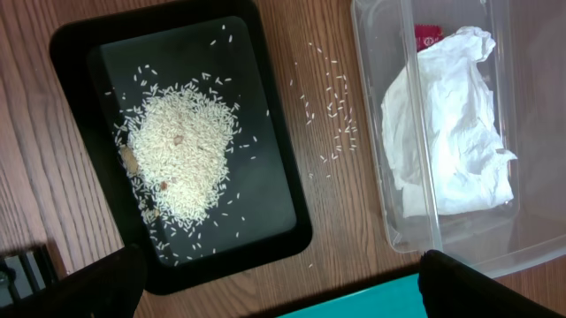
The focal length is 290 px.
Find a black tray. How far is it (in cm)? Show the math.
Pixel: (109, 44)
Edge pixels: (93, 165), (283, 117)
Apparent span = sqrt((283 - 93)**2 + (165 - 117)**2) = 196 px
Physical span ~ 20.7 cm
Distance = focal length * physical span / apparent span = 290 * 20.7 / 196 = 30.6 cm
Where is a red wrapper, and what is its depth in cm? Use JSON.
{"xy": [429, 35], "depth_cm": 29.1}
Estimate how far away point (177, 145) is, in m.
0.308
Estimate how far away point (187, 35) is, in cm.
29.4
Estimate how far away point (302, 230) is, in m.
0.349
